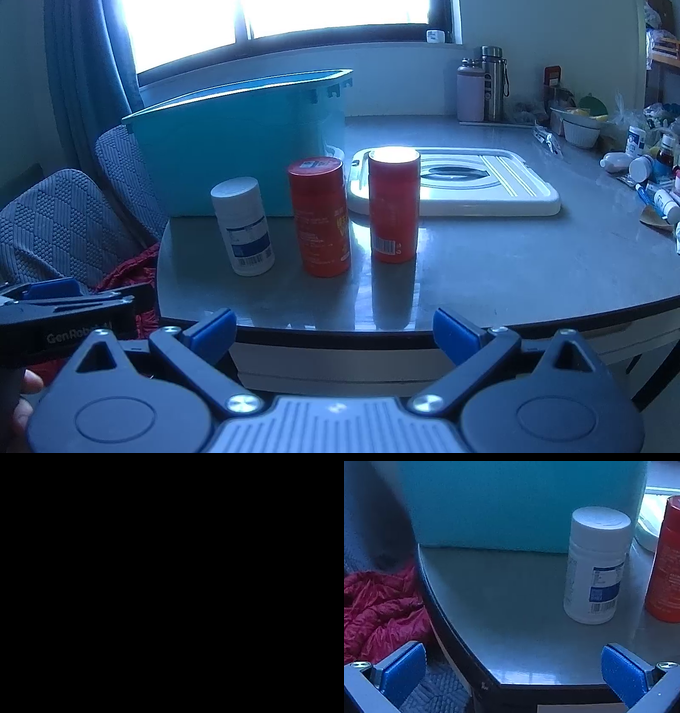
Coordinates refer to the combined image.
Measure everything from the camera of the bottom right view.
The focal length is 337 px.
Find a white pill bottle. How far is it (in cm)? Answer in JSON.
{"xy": [597, 566], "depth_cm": 27.5}
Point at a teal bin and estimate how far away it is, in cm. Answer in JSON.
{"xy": [520, 475], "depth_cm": 33.8}
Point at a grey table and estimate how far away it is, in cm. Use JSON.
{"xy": [520, 615], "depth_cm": 32.0}
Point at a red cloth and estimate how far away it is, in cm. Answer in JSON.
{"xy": [353, 615], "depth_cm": 65.1}
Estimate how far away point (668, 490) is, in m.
0.573
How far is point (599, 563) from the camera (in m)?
0.274
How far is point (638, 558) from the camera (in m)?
0.407
